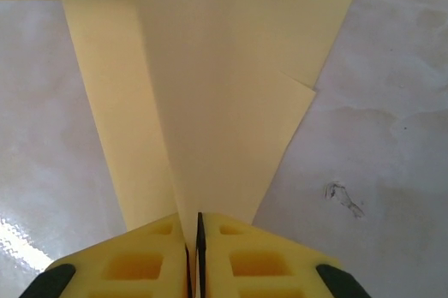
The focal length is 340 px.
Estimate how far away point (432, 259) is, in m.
0.10
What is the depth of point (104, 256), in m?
0.07
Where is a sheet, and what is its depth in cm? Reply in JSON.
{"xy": [238, 64], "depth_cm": 11.1}
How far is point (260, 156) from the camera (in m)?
0.11
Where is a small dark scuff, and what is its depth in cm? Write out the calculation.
Position in the image: (345, 198)
Opposite edges: (325, 186), (361, 209)
Size in the image = √((361 − 325)² + (209 − 186)²) = 43 px
Physical size ≈ 1.3 cm
Depth = focal length × physical size ÷ size in the image = 340 × 1.3 ÷ 43 = 10.3 cm
